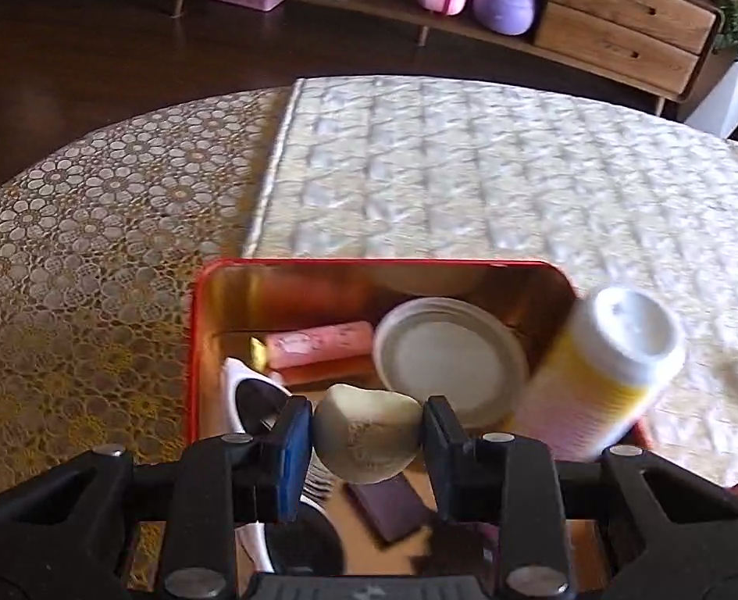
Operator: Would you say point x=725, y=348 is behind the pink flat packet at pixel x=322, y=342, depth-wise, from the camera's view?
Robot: Yes.
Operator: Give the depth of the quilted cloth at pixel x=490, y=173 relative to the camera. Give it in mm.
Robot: Roughly 443 mm.
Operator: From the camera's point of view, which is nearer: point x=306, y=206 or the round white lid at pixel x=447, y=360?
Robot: The round white lid at pixel x=447, y=360.
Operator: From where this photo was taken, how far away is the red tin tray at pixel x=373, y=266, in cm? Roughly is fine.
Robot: Roughly 27 cm.
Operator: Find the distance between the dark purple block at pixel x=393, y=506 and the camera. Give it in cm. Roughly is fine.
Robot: Roughly 23 cm.
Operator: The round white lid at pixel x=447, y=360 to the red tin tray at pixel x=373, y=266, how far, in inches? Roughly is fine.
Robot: Roughly 2 in.
